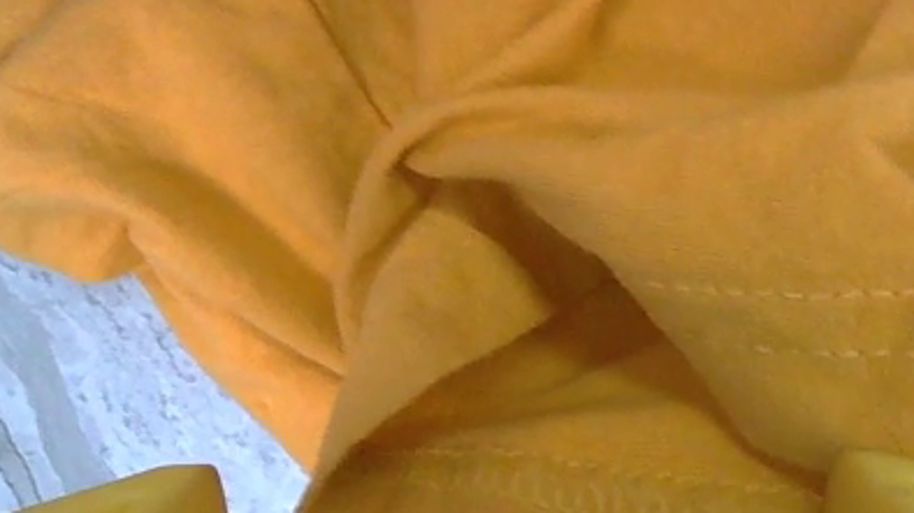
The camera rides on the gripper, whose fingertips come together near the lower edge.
The gripper is lined up with the cloth @ (643, 114) once it moves 1.6 cm right and 2.5 cm up.
Projected onto the approach axis, the distance from the fingertips to the cloth @ (643, 114) comes to 4.4 cm.
